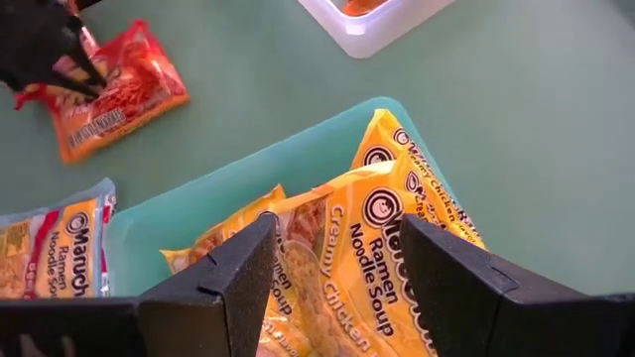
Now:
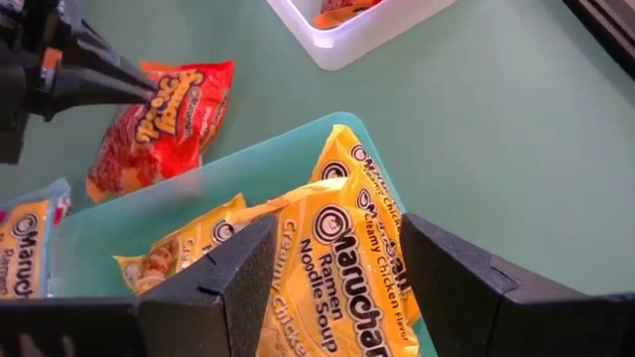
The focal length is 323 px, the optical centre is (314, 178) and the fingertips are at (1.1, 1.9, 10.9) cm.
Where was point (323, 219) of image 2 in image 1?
[374, 203]
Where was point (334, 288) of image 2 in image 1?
[387, 271]
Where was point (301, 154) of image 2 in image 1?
[341, 141]
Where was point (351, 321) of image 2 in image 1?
[407, 304]
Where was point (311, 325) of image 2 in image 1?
[364, 310]
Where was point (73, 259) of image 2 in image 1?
[125, 253]
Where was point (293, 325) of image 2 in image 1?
[346, 310]
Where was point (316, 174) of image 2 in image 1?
[358, 159]
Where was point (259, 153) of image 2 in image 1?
[298, 143]
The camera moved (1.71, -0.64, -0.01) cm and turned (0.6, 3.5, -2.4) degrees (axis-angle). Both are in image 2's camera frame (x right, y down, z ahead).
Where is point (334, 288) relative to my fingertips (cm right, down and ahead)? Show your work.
Same point in image 1: (387, 271)
Lens distortion: small
Corrected for the turn = (387, 271) rotated by (-0.6, -3.5, 2.4) degrees = (363, 276)
Parallax in x = 363 - 334 = 29 px
Pixels from centre = 363 - 314 = 49 px
Depth = (focal length · move right - pixels from centre · move ahead) / parallax = (323 · 1.71 - 49 · (-0.01)) / 29 = (552.33 - (-0.49)) / 29 = 552.82 / 29 = 19.1 cm
Right of the camera = (x - centre x) · depth / focal length = (334 - 314) · 19.1 / 323 = 1.2 cm
Down from the camera = (y - centre y) · depth / focal length = (288 - 178) · 19.1 / 323 = 6.5 cm
Offset = (right, down, depth) - fingertips = (1.2, 6.5, 19.1) - (1.1, 1.9, 10.9) = (0.1, 4.6, 8.2) cm
Between the fingers? no
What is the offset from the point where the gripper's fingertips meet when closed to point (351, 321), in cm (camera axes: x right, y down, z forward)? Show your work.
Same point in image 1: (407, 304)
Lens distortion: small
Corrected for the turn = (407, 304) rotated by (-0.6, -3.5, 2.4) degrees = (381, 309)
Parallax in x = 381 - 351 = 30 px
Pixels from centre = 381 - 314 = 67 px
Depth = (focal length · move right - pixels from centre · move ahead) / parallax = (323 · 1.71 - 67 · (-0.01)) / 30 = (552.33 - (-0.67)) / 30 = 553 / 30 = 18.4 cm
Right of the camera = (x - centre x) · depth / focal length = (351 - 314) · 18.4 / 323 = 2.1 cm
Down from the camera = (y - centre y) · depth / focal length = (321 - 178) · 18.4 / 323 = 8.1 cm
Offset = (right, down, depth) - fingertips = (2.1, 8.1, 18.4) - (1.1, 1.9, 10.9) = (1.0, 6.2, 7.5) cm
Between the fingers? no
